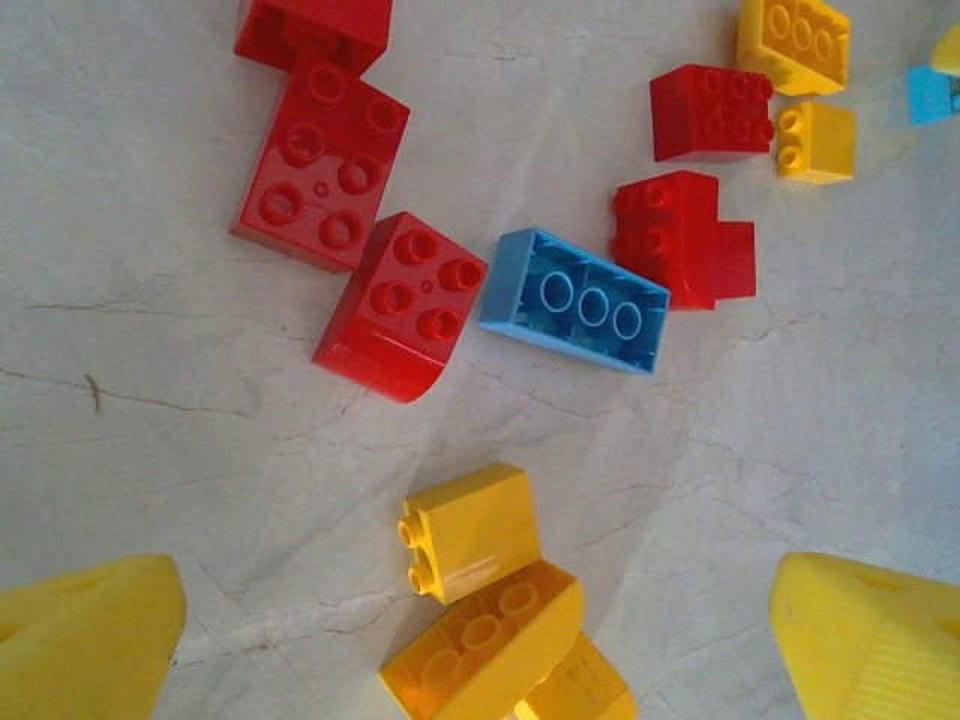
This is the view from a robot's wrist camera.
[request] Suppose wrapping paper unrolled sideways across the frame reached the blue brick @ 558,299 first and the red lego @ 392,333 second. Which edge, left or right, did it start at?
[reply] right
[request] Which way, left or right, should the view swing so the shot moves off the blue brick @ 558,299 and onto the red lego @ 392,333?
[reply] left
